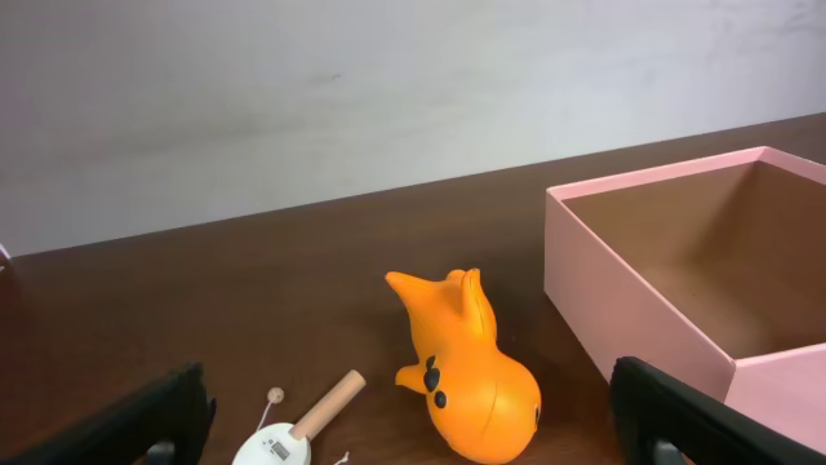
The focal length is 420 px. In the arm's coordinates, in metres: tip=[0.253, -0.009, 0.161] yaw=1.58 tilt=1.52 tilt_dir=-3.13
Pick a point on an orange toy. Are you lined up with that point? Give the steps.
Orange toy: at (478, 386)
Spot straight below the gripper: below the picture
Error right in the picture ~ 0.020 m
Error up in the picture ~ 0.089 m
Picture right, in the arm's axes = (cos(yaw), sin(yaw)) = (cos(1.58), sin(1.58)) = (-0.009, 1.000)
Picture up, in the arm's axes = (-sin(yaw), cos(yaw)) = (-1.000, -0.009)
Move = error right * picture right + error up * picture up = 0.020 * (-0.009, 1.000) + 0.089 * (-1.000, -0.009) = (-0.089, 0.019) m
Target = tip + move = (0.253, -0.009) + (-0.089, 0.019) = (0.164, 0.010) m
Length of the move = sqrt((-0.089)**2 + 0.019**2) = 0.091 m
Lined up (within 0.02 m)? 0.091 >= 0.02, so no
